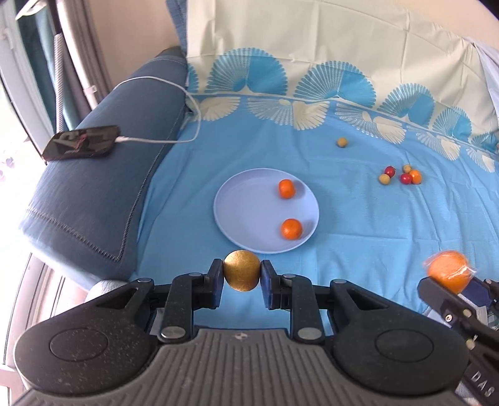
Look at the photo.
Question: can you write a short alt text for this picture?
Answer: a black gripper works over a blue sheet scattered with small round fruit-like items and a plate.

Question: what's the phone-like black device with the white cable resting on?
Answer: the blue padded armrest

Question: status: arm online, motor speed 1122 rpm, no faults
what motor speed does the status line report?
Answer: 1122 rpm

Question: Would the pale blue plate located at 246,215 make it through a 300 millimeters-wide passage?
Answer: yes

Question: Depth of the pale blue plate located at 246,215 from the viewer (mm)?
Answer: about 444 millimeters

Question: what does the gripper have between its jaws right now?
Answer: a golden-brown round fruit

